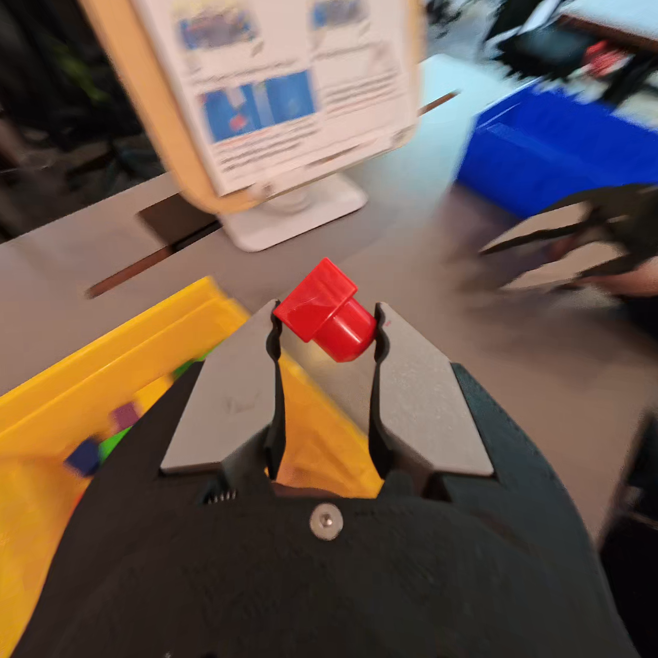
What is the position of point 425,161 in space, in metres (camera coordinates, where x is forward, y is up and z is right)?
(0.543, 0.328, 0.189)

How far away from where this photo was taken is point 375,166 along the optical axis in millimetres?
527

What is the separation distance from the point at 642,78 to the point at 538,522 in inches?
89.00

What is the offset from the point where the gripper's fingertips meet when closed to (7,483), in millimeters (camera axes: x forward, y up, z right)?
(53, -129, -239)

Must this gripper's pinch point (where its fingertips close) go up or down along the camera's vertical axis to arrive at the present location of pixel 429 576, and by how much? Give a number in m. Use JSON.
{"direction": "down", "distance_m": 0.053}

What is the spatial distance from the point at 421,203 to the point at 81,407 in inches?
20.94

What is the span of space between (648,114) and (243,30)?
3.798m

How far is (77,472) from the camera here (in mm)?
238

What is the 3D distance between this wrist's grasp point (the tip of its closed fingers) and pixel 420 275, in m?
0.290

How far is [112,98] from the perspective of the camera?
1.055m

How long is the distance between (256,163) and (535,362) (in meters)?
0.400

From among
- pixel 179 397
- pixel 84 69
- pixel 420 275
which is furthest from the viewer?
pixel 84 69

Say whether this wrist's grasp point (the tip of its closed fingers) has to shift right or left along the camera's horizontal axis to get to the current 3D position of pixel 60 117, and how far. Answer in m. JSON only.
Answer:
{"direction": "left", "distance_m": 0.999}

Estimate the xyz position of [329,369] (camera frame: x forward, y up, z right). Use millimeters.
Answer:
(326, -48, 0)

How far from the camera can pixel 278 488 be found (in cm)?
25.9

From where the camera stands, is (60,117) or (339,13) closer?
(339,13)

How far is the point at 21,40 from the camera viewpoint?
828mm

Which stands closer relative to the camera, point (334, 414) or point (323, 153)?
point (334, 414)

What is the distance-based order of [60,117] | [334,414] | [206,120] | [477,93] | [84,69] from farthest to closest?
[60,117]
[84,69]
[477,93]
[206,120]
[334,414]

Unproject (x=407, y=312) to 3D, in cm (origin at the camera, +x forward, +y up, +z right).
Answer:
(37.1, 2.2, 10.6)

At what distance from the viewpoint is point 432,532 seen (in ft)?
0.158

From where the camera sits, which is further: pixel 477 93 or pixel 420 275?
pixel 477 93

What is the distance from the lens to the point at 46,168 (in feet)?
5.216

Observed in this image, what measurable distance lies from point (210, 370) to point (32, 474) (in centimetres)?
26.8

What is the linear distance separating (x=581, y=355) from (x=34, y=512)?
571 mm

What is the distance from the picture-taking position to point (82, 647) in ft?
0.122

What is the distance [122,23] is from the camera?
8.08 inches
